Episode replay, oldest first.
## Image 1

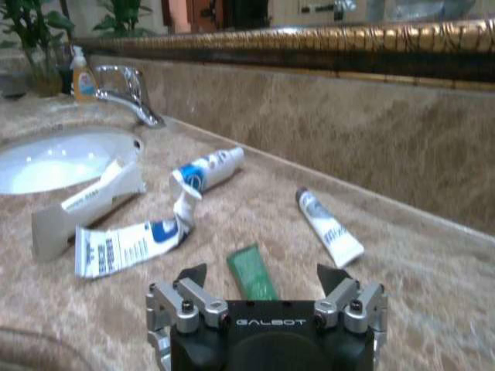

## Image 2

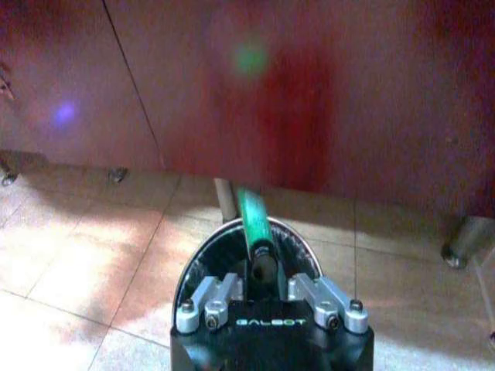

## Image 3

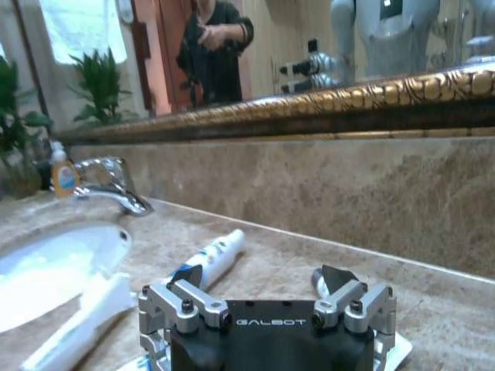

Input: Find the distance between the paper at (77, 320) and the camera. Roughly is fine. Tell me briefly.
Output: Roughly 28 cm.
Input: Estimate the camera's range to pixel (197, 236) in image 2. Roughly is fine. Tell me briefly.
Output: 80 cm, roughly.
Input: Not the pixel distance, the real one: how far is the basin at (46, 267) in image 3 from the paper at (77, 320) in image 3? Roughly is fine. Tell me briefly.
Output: Straight line: 48 cm.
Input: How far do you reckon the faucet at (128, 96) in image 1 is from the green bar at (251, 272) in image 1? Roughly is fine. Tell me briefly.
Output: Around 61 cm, point to point.
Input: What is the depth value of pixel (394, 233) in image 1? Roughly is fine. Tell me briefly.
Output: Roughly 31 cm.
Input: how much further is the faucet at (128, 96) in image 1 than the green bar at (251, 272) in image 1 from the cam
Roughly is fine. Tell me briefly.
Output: 44 cm.
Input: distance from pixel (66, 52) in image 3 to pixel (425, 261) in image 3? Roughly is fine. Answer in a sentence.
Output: My estimate is 173 cm.
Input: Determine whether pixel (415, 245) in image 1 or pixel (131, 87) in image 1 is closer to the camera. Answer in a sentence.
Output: That's pixel (415, 245) in image 1.
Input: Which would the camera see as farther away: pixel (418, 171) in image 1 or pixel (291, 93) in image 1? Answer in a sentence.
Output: Pixel (291, 93) in image 1 sits farther back.
